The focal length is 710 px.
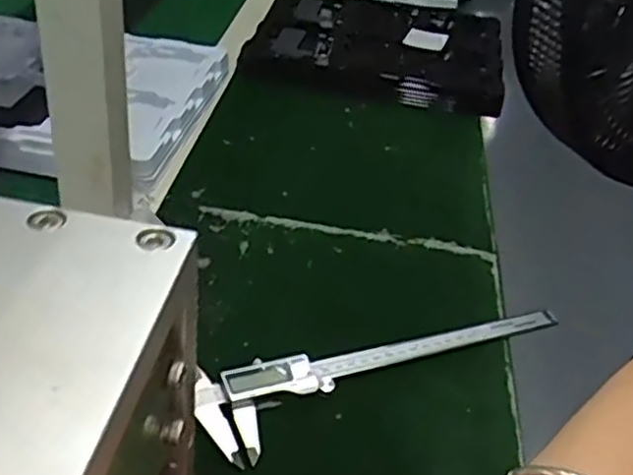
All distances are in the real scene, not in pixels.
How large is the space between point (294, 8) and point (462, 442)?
69.8 centimetres

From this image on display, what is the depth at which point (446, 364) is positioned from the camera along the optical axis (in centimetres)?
50.5

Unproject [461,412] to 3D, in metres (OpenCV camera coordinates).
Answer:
(0.097, 0.117, 0.473)

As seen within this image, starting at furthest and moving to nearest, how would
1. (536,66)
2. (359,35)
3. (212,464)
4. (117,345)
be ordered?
(359,35) → (536,66) → (212,464) → (117,345)

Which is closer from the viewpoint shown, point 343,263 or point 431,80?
point 343,263

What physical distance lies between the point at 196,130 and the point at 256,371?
1.098 feet

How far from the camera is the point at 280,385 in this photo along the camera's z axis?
1.487ft

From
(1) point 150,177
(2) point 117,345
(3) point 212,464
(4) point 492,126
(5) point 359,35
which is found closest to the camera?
(2) point 117,345

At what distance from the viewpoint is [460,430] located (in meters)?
0.462

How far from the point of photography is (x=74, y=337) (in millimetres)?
153

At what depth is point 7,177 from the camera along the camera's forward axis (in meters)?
0.631

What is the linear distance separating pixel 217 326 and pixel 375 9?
2.125 feet

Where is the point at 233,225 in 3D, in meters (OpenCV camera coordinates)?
(-0.071, -0.010, 0.603)

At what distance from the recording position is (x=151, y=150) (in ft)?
2.082

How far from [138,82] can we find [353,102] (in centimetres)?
24.4

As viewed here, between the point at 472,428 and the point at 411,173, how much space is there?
0.311 m

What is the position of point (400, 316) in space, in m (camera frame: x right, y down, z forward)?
(0.063, 0.060, 0.537)

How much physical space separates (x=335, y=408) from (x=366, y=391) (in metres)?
0.026

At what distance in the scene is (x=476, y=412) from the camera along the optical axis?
0.476m

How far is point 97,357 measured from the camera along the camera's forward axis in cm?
14.9

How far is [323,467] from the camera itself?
1.369 ft

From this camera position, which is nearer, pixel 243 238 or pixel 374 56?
pixel 243 238

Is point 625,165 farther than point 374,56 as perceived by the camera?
No
